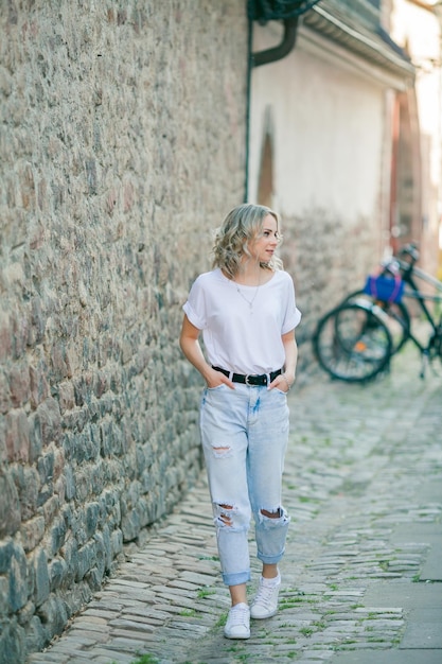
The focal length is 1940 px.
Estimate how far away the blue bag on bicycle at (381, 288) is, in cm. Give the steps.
Endpoints: (363, 288), (403, 288)
Physical size ≈ 36.7 cm
Apparent size = 403 - 363 = 40 px
Depth = focal length * physical size / apparent size = 1940 * 36.7 / 40 = 1780.0 cm
